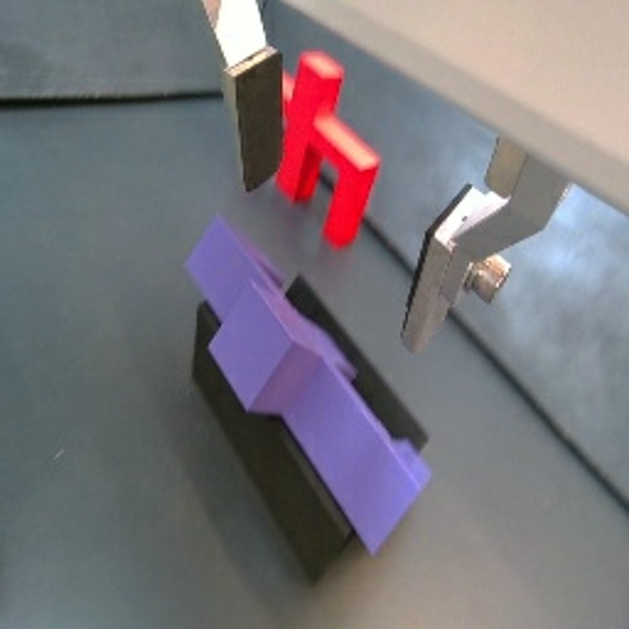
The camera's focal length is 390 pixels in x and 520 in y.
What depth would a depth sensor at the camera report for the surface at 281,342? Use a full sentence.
Relative to the camera, the surface at 281,342 sits at a depth of 6.2 inches.
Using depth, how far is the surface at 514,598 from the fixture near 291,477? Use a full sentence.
The distance separating the surface at 514,598 and the fixture near 291,477 is roughly 6.0 inches.
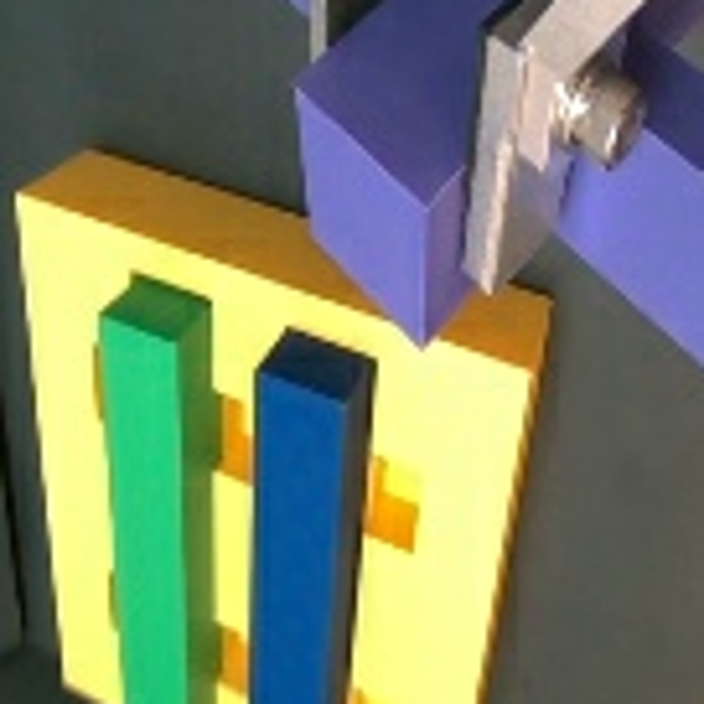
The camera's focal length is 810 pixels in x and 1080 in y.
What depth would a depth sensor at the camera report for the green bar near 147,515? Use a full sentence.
Relative to the camera, the green bar near 147,515 sits at a depth of 14.1 inches.
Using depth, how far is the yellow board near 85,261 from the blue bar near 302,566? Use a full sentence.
The distance separating the yellow board near 85,261 and the blue bar near 302,566 is roughly 5.4 inches.
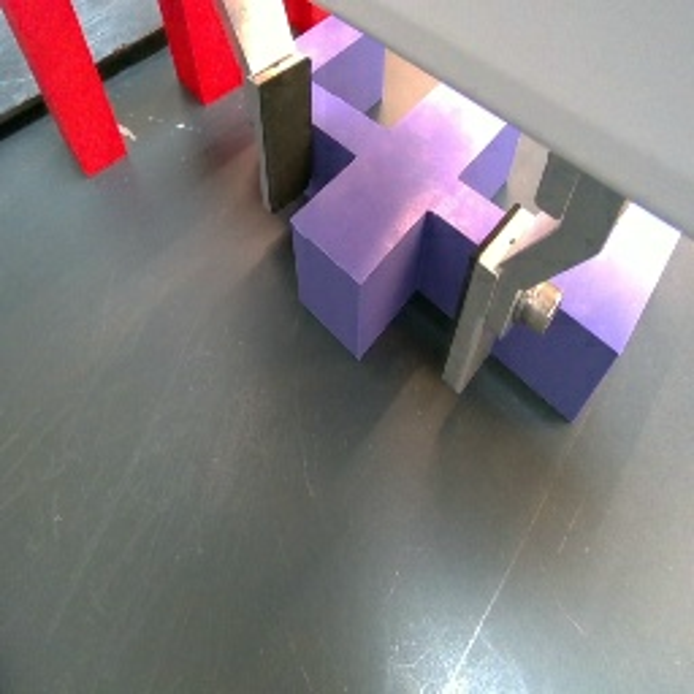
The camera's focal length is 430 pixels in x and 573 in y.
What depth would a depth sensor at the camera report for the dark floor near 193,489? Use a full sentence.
Relative to the camera, the dark floor near 193,489 sits at a depth of 5.0 inches.
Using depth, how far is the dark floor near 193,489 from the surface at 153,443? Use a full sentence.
The distance separating the dark floor near 193,489 and the surface at 153,443 is roughly 0.8 inches.
